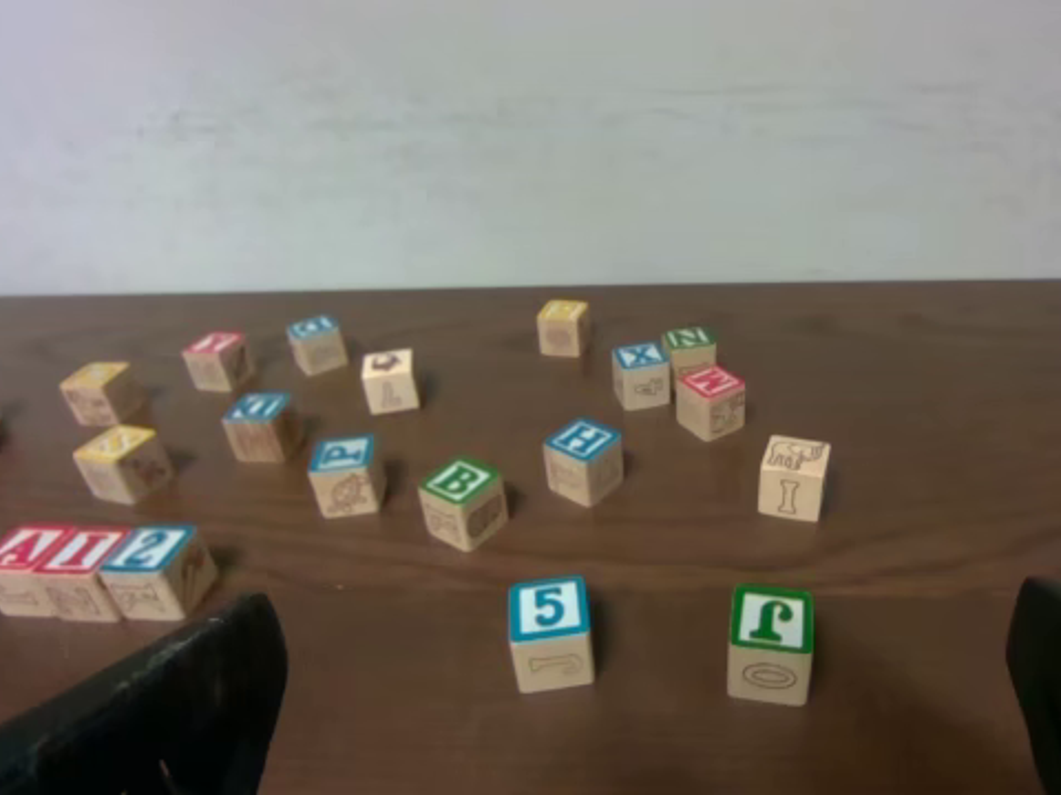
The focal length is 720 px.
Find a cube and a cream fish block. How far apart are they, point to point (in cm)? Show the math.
Cube: at (582, 451), depth ≈ 36.3 cm
Cream fish block: at (124, 464), depth ≈ 38.0 cm
Difference across the image ≈ 24.6 cm
Depth difference = 38.0 - 36.3 = 1.7 cm
Straight-line distance = sqrt(difference across the image^2 + depth difference^2) = sqrt(24.6^2 + 1.7^2) = 24.7 cm
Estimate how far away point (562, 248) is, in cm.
61.3
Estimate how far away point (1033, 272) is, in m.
0.602
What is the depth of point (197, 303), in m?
0.633
